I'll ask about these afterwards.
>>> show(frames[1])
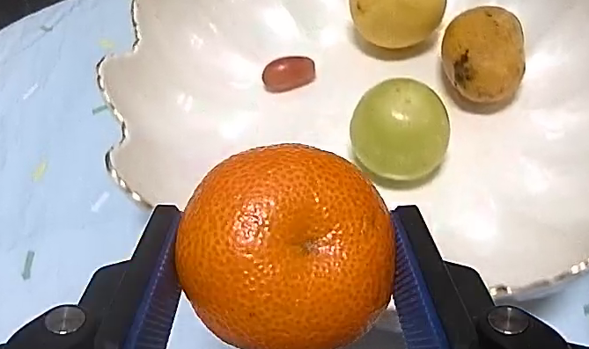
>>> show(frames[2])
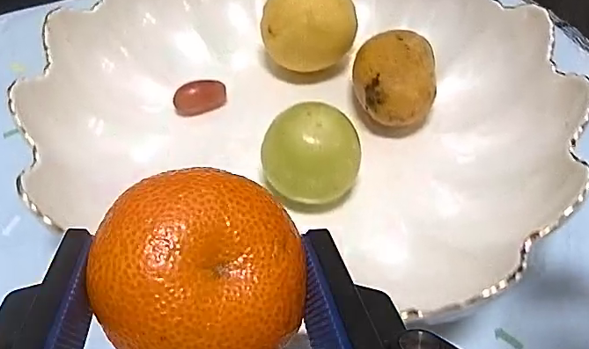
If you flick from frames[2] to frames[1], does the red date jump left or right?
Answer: right
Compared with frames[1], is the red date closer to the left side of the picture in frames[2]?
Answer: yes
